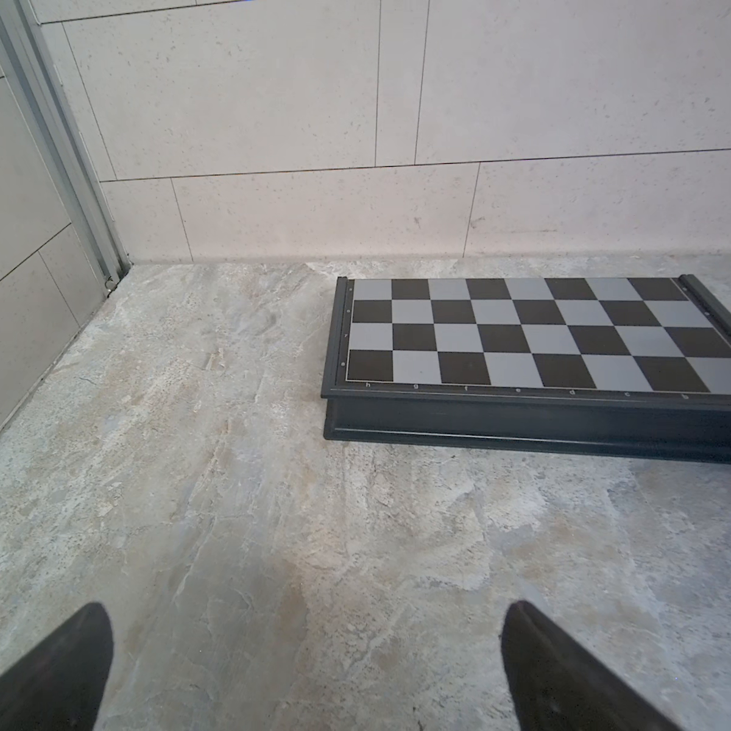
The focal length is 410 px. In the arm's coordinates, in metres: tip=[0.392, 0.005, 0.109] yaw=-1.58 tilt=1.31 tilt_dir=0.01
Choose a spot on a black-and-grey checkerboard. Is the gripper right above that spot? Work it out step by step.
Black-and-grey checkerboard: at (615, 333)
Where the gripper would land: (335, 716)
Gap right in the image ≈ 0.179 m
Gap up in the image ≈ 0.165 m
Image right, in the arm's axes = (cos(yaw), sin(yaw)) = (cos(-1.58), sin(-1.58)) = (-0.009, -1.000)
Image up, in the arm's axes = (-sin(yaw), cos(yaw)) = (1.000, -0.009)
Move = gap right · image right + gap up · image up = 0.179 · (-0.009, -1.000) + 0.165 · (1.000, -0.009) = (0.163, -0.180) m
Target = tip + move = (0.392, 0.005) + (0.163, -0.180) = (0.555, -0.175) m
Distance to move = √(0.163² + (-0.180)²) = 0.243 m
Lined up (within 0.02 m)? 0.243 ≥ 0.02, so no
